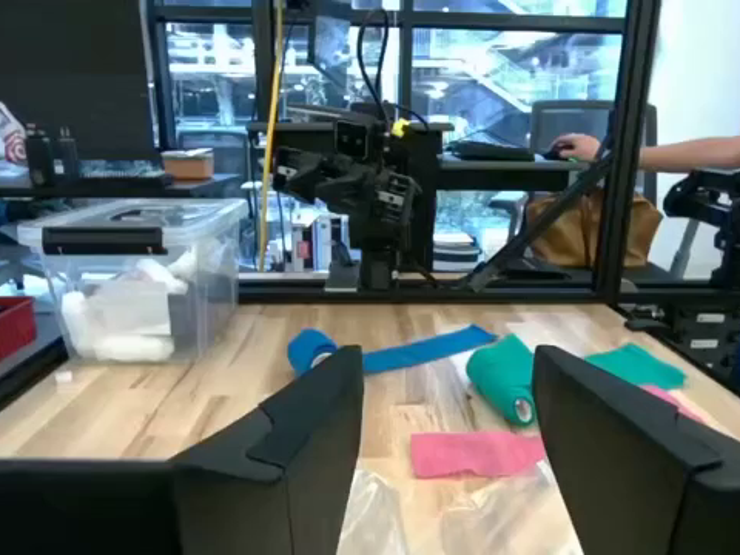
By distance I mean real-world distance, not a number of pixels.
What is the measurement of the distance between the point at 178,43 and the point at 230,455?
11.689 feet

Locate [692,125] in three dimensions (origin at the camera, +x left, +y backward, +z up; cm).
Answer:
(-195.0, -291.2, 91.7)

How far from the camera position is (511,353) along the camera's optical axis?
1.638 ft

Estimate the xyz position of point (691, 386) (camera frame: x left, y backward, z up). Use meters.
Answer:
(-0.348, -0.520, -0.118)

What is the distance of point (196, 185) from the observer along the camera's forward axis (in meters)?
2.284

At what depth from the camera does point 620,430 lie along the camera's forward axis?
6.7 cm

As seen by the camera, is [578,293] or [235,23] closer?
[578,293]

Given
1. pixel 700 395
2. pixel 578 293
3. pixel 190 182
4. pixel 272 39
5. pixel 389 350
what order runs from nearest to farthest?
pixel 700 395 → pixel 389 350 → pixel 578 293 → pixel 272 39 → pixel 190 182

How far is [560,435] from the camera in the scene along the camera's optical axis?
0.285 feet

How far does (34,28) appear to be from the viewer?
9.982ft

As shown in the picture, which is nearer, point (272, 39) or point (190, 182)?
point (272, 39)

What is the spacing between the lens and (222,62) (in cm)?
310.7

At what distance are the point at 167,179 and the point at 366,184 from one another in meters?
1.905

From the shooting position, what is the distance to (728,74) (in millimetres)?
2782

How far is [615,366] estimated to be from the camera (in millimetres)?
549

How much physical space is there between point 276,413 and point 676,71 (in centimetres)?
359.1

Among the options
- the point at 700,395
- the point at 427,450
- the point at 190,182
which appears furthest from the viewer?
the point at 190,182

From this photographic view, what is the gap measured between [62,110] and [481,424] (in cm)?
354.3

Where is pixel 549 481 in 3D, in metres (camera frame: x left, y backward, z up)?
(-0.130, -0.353, -0.148)

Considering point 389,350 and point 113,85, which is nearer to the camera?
point 389,350

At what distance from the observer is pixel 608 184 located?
75.4cm

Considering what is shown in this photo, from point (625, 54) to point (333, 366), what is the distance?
776 mm
